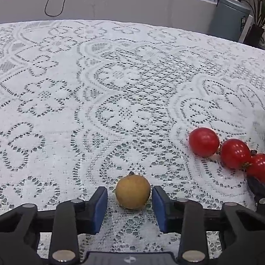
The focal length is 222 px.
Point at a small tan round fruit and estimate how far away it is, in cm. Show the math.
Pixel: (132, 191)
Edges: (124, 208), (140, 175)
Size in the image = √((140 - 124)² + (208 - 175)²) = 37 px
Real size ≈ 2.7 cm
Distance from the camera = focal length × real size / size in the image = 222 × 2.7 / 37 = 16.2 cm
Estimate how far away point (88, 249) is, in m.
0.141
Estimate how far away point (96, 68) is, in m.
0.290
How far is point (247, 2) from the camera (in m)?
1.562
